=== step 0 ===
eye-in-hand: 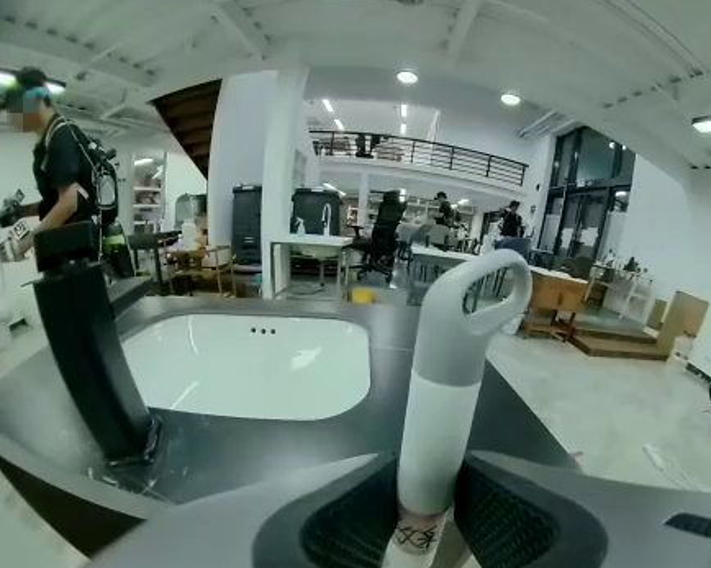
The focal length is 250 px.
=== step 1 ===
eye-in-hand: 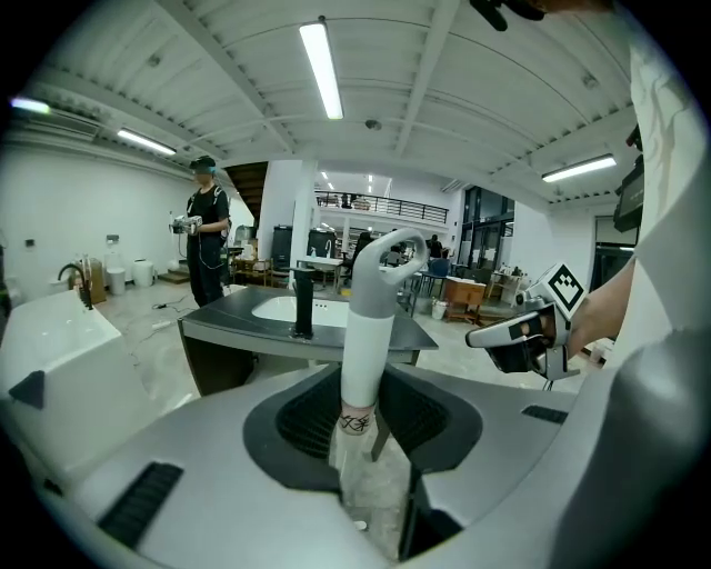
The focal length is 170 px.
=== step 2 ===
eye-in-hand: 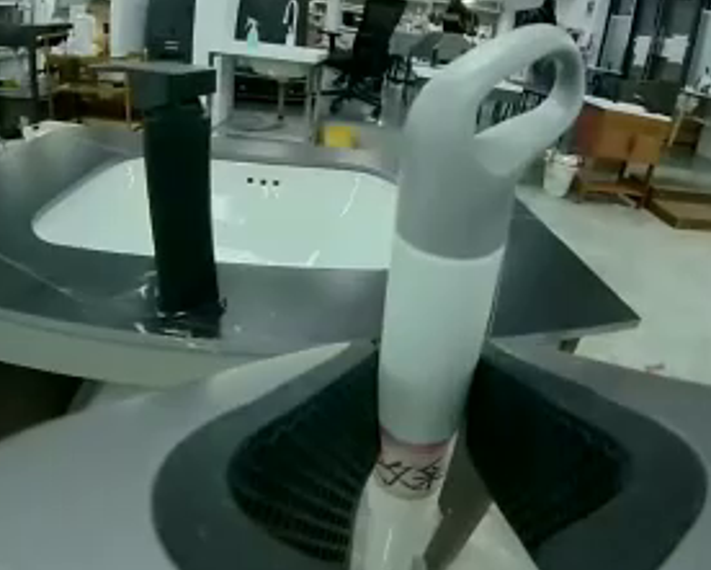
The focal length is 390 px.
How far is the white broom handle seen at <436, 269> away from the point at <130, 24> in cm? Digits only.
339.3
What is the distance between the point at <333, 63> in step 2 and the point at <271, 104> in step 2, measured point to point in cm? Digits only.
59.1
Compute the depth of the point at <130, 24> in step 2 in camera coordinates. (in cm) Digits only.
232.9
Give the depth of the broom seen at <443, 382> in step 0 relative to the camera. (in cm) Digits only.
7.0
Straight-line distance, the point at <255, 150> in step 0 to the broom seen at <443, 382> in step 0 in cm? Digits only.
349.8
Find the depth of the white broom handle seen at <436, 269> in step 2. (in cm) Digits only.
8.0
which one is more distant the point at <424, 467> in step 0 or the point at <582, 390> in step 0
point at <582, 390> in step 0
